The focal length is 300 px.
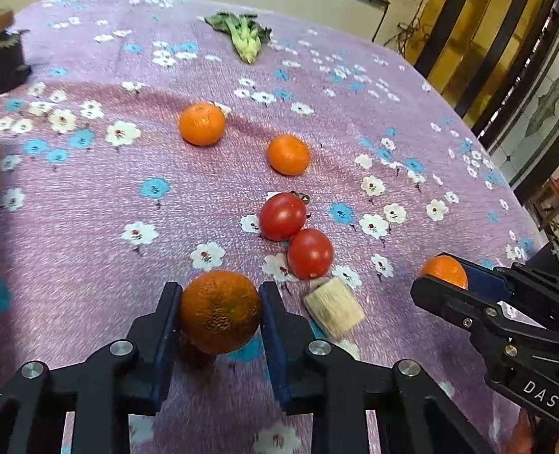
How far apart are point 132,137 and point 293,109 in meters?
0.17

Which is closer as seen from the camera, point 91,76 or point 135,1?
point 91,76

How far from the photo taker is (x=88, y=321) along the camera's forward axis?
13.0 cm

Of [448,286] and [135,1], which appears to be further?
[135,1]

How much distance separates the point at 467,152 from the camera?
0.44m

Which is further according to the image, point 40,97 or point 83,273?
point 40,97

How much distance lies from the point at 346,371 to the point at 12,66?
36.7 cm

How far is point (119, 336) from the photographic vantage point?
133 millimetres

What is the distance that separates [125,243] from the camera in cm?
16.4

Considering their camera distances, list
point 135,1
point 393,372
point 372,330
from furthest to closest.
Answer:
point 135,1
point 372,330
point 393,372

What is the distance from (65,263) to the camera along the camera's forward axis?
14.2 centimetres

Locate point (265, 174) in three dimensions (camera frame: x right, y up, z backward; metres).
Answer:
(-0.011, 0.041, -0.236)

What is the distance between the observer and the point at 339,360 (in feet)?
0.26

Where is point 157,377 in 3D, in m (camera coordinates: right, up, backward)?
(-0.031, -0.041, -0.069)

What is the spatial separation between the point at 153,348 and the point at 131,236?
0.364 feet

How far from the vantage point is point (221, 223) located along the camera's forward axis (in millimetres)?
196

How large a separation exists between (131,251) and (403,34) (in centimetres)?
163.4

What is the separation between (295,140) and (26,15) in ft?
1.87

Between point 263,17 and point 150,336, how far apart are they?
63.3 cm

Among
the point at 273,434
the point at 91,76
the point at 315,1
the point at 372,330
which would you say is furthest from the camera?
the point at 315,1

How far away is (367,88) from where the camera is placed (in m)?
0.43

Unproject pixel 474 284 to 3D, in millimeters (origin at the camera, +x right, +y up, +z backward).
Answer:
(127, -37, -161)

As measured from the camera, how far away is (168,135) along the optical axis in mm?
224
